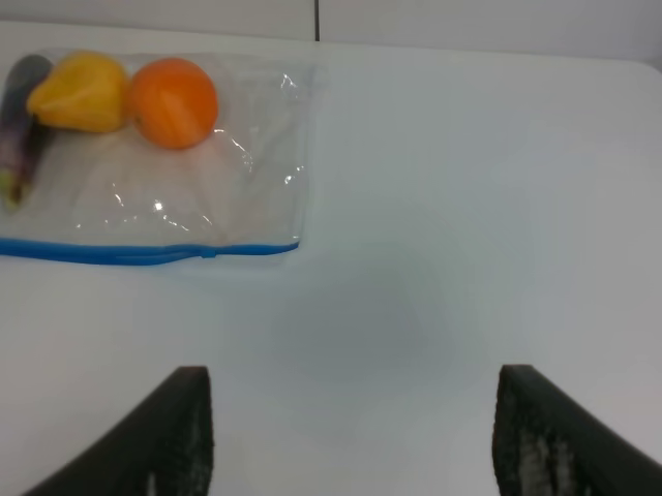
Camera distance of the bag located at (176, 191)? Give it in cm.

51.8 cm

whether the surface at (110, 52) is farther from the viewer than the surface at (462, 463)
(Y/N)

Y

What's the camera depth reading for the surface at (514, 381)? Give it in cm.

10.8 cm

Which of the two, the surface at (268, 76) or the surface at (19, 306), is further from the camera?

the surface at (268, 76)

